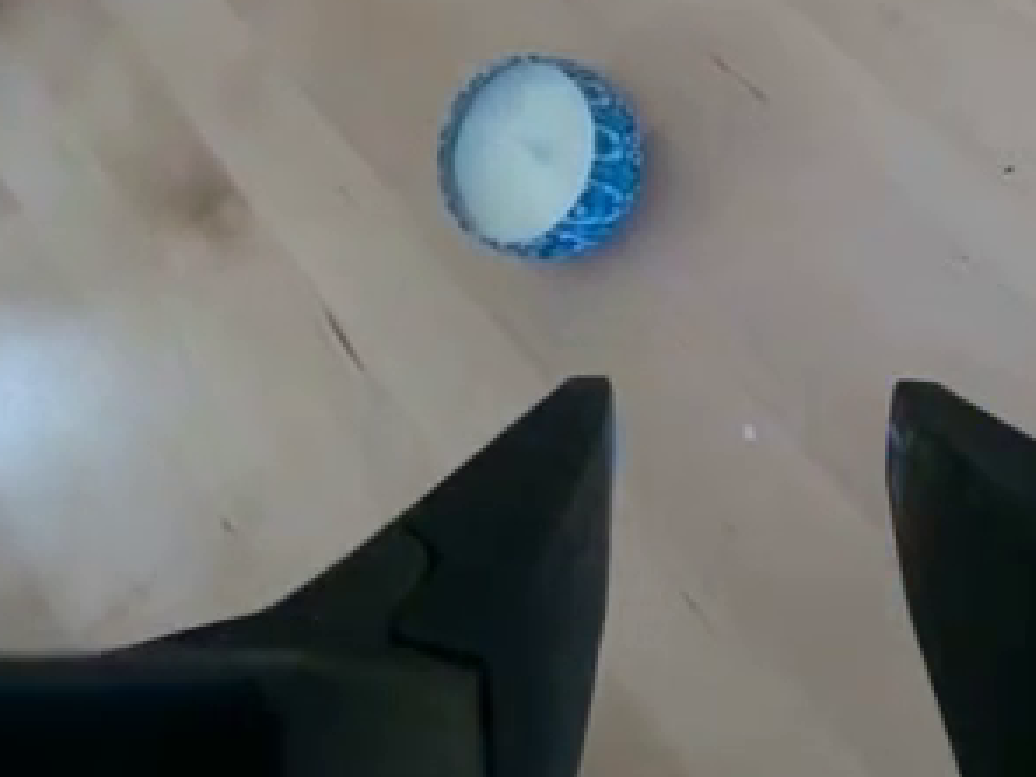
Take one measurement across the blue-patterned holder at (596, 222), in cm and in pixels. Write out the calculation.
Actual size ~ 6.6 cm
Edge pixels: (439, 159), (642, 159)
Apparent size = 642 - 439 = 203 px
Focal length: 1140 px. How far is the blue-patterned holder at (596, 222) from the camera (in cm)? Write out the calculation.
Depth = focal length * actual size / apparent size = 1140 * 6.6 / 203 = 37.1 cm
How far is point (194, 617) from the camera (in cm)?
43.1
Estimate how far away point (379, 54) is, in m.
0.419
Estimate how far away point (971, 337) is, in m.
0.312
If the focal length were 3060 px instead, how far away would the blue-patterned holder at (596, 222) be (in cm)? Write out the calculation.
Depth = focal length * actual size / apparent size = 3060 * 6.6 / 203 = 99.5 cm
